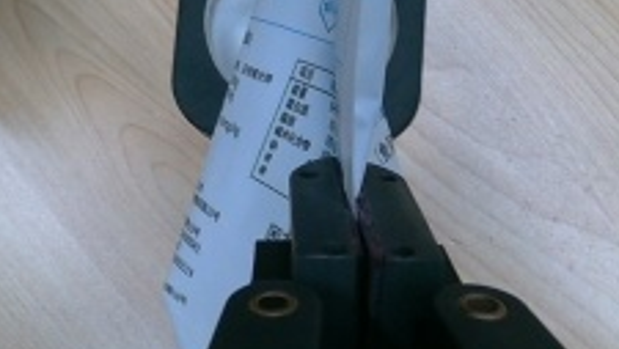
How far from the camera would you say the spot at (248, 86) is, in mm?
138 mm or so.
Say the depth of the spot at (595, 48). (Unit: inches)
10.4 in from the camera.
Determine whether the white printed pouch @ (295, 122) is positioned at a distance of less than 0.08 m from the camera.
nope
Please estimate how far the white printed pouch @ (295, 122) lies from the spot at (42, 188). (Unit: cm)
That's roughly 16.7 cm.
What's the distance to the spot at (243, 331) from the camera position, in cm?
It's about 6.7 cm away.
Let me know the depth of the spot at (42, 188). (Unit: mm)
Maybe 251 mm.
